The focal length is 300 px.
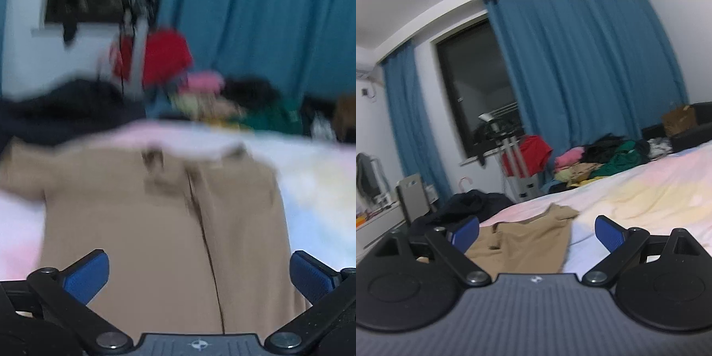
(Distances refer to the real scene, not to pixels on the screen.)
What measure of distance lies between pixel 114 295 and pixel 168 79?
1.380m

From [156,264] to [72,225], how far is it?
134 millimetres

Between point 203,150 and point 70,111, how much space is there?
319mm

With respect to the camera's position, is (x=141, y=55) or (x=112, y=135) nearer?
(x=112, y=135)

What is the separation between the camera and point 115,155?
59.1 centimetres

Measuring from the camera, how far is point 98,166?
1.803 ft

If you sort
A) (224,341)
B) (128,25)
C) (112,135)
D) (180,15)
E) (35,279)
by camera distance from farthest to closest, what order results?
(180,15), (128,25), (112,135), (35,279), (224,341)

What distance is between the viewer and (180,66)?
4.728 feet

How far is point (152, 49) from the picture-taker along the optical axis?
137.6cm

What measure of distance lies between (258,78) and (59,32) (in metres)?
1.326

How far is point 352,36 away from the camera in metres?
1.703

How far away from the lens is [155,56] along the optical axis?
139.9 cm

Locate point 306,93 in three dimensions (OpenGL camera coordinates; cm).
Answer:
(89.0, 59.7, -187.8)

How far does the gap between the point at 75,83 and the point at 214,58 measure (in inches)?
50.08

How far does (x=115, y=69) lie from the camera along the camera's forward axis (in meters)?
1.438

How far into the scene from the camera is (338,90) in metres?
1.885

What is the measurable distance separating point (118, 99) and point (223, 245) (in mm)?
470

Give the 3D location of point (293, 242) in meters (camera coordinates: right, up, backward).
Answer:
(0.199, -0.110, -0.475)

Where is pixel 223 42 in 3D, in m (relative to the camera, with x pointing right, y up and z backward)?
(0.266, 0.838, -1.676)

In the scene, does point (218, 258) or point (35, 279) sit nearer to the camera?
point (35, 279)

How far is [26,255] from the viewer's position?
0.341m

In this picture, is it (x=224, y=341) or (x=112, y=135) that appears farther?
(x=112, y=135)

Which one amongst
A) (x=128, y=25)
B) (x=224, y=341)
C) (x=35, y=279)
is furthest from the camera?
(x=128, y=25)
